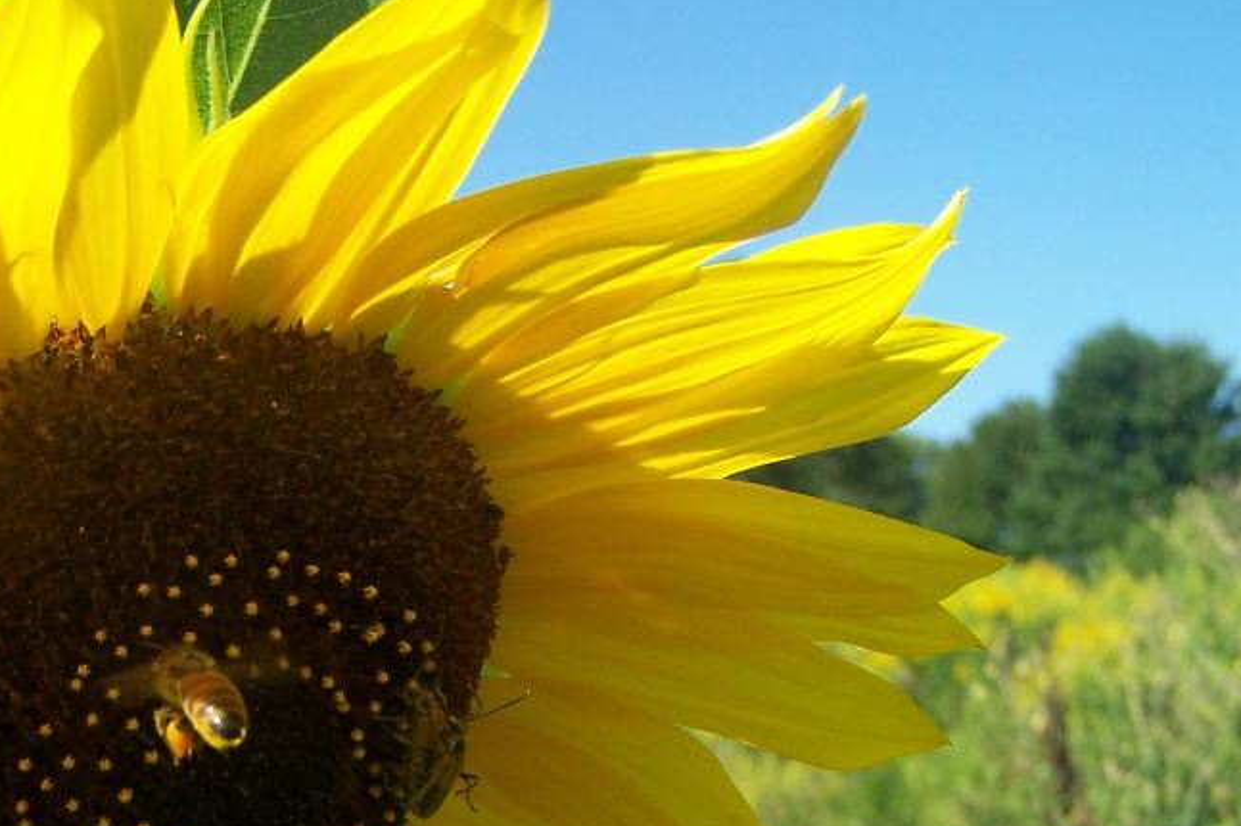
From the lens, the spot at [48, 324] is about 29.8 centimeters away.
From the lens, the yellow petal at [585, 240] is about 30.4 centimeters away.
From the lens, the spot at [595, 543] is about 32.7 centimeters away.
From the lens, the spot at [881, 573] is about 32.2 centimeters away.
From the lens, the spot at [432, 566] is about 31.1 centimeters away.
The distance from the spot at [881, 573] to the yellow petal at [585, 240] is 5.6 centimeters.
